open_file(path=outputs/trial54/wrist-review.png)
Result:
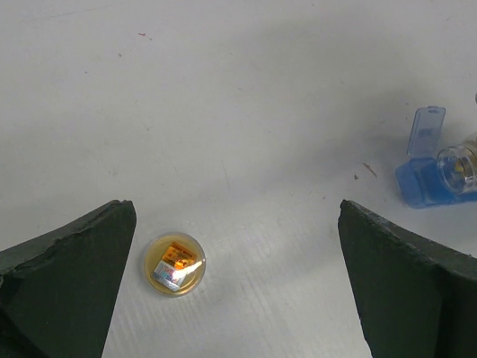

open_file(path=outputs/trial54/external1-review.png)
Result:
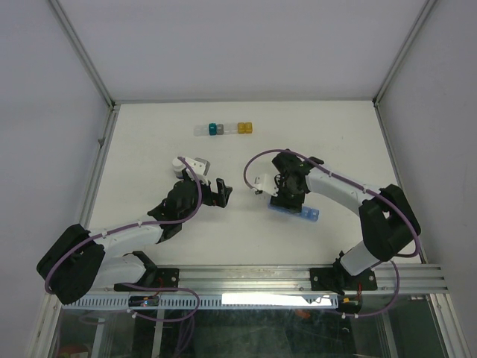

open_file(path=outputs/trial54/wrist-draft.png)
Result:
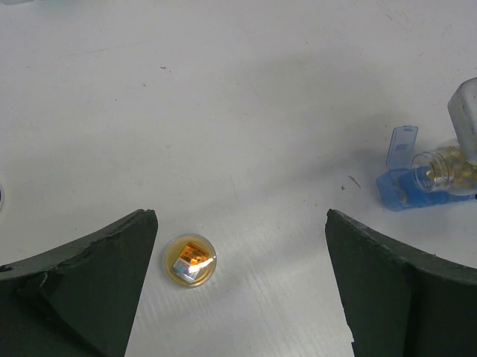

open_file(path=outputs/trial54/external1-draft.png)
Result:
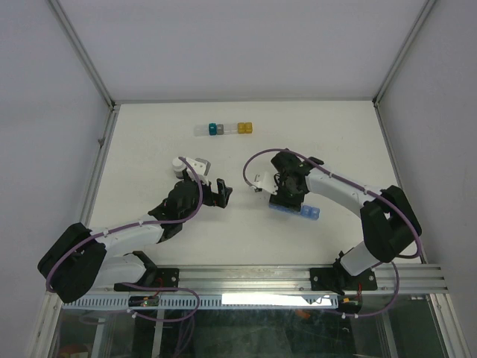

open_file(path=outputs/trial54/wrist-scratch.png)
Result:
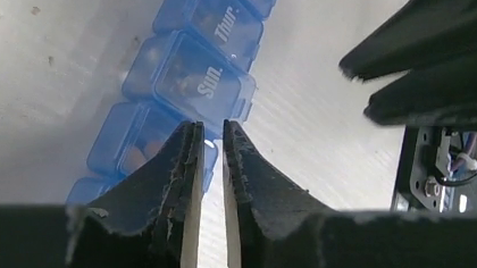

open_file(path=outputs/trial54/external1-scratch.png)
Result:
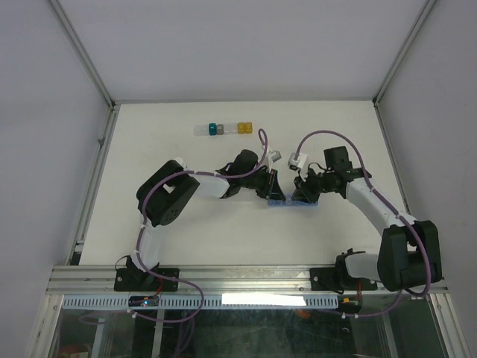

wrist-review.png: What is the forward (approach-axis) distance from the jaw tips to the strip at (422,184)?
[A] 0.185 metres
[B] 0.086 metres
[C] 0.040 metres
[B] 0.086 metres

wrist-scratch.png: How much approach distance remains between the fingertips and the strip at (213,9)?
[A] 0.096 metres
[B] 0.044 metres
[B] 0.044 metres

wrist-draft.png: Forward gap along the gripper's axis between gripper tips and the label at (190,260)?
0.008 metres

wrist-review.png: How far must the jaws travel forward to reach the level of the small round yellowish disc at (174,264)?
0.009 metres

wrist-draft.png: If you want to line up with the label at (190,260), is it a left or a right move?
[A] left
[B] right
[A] left

